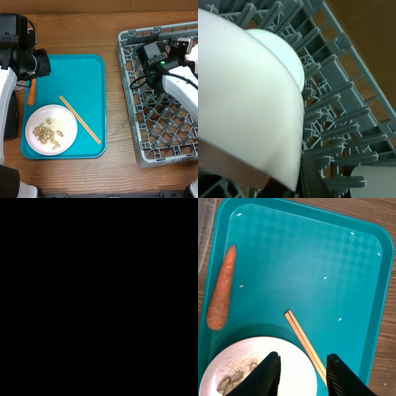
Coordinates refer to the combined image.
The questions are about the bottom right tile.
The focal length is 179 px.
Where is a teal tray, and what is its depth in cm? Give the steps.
Location: (292, 263)
Endpoints: (205, 292), (381, 318)
Size in the image = √((381 - 205)² + (318 - 292)²) = 178 px
Real size ≈ 29.9 cm
Depth = focal length · real size / size in the image = 179 · 29.9 / 178 = 30.1 cm
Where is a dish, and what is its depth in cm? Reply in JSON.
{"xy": [237, 368], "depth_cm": 28.6}
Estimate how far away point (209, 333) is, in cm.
27.8
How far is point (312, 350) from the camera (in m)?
0.314
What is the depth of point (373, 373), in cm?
35.4
